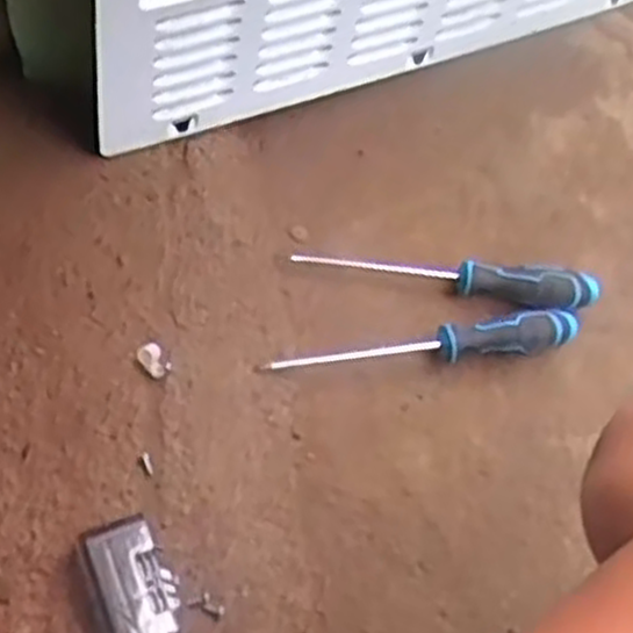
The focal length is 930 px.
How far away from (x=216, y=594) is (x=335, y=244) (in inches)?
11.83

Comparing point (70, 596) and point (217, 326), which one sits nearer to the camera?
point (70, 596)

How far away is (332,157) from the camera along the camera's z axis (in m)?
0.803

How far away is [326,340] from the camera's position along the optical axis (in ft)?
2.444

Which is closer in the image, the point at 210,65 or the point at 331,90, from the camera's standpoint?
the point at 210,65

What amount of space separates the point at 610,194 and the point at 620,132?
6.8 cm

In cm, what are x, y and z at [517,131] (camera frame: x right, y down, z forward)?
(18.2, -16.9, 85.5)

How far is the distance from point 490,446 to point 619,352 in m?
0.140

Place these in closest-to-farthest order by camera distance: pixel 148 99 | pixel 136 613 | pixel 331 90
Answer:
pixel 136 613
pixel 148 99
pixel 331 90

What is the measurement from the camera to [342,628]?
0.685 meters

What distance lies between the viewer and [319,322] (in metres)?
0.759

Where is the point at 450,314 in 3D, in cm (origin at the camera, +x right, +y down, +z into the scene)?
(11.0, -0.3, 79.1)

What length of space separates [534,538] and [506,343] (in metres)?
0.146

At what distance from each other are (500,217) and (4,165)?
16.86 inches

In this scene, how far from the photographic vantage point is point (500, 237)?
829 mm

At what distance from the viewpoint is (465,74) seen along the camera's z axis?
2.818 feet

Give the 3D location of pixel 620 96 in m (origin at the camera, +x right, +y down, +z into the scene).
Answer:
(0.283, -0.206, 0.885)

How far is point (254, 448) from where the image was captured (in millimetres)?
702

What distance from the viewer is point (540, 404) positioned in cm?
77.3

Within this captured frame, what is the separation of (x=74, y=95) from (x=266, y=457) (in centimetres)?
32.8

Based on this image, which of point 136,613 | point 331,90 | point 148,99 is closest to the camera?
point 136,613

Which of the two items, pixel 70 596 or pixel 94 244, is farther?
pixel 94 244

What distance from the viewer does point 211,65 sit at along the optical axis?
2.337 feet
